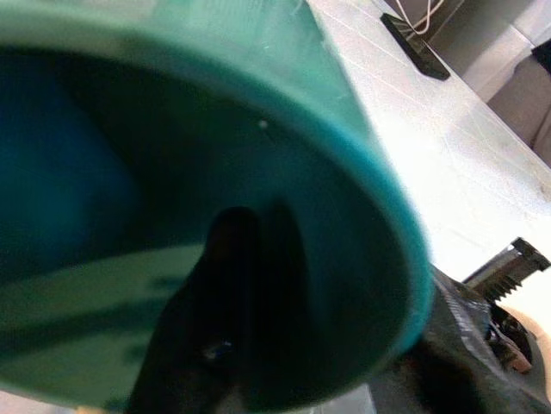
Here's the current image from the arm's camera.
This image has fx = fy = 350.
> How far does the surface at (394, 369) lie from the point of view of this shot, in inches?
About 2.4 in.
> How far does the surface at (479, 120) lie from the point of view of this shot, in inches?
About 22.5 in.
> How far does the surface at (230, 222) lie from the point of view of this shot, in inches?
About 3.4 in.
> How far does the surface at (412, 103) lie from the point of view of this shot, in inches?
About 18.9 in.
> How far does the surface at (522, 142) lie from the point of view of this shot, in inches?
About 24.1 in.
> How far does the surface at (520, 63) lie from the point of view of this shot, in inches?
About 31.8 in.
